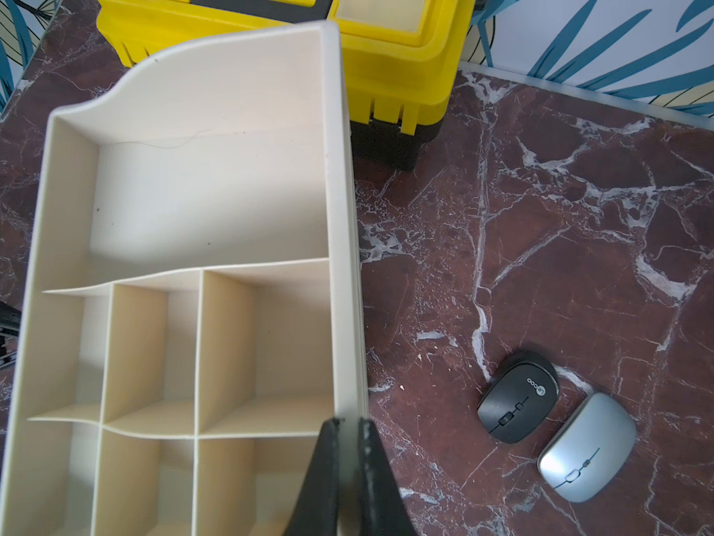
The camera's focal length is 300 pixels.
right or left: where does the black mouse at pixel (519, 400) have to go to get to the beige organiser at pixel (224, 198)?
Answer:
left
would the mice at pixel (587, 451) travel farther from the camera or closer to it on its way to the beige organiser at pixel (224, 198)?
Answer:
closer
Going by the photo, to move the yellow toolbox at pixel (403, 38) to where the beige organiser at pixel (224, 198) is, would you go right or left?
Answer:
left
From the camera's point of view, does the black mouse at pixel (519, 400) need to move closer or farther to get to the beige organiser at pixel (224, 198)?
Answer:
closer
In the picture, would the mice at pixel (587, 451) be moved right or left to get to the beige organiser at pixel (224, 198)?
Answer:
left
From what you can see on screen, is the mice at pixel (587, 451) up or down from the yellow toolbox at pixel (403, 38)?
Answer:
down
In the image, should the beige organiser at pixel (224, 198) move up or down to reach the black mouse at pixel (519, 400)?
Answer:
down
